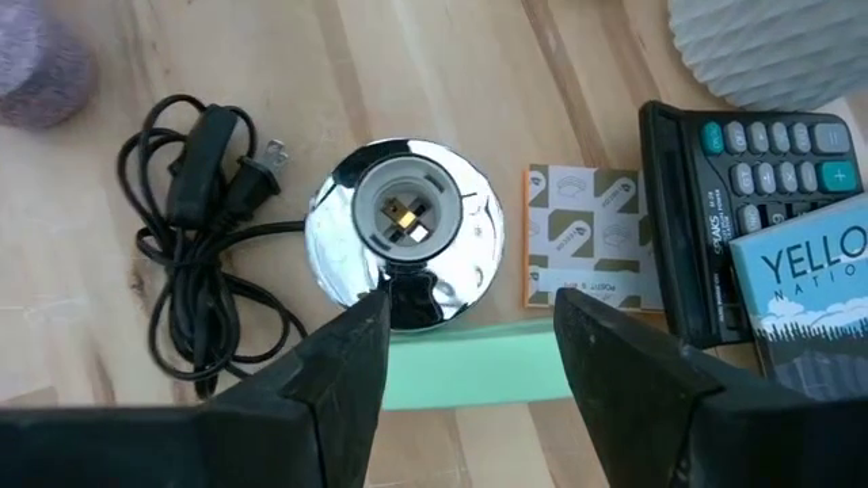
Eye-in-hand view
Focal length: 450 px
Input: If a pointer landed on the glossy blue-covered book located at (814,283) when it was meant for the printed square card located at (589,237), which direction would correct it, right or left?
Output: left
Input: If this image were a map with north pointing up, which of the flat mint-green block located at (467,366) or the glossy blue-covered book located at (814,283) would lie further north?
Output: the glossy blue-covered book
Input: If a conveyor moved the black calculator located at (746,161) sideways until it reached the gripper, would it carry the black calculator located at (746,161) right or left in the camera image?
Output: left
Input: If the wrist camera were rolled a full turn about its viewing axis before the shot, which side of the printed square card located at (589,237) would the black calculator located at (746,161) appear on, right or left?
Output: right
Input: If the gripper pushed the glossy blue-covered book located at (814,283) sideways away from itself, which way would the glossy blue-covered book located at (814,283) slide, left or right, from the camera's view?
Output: right
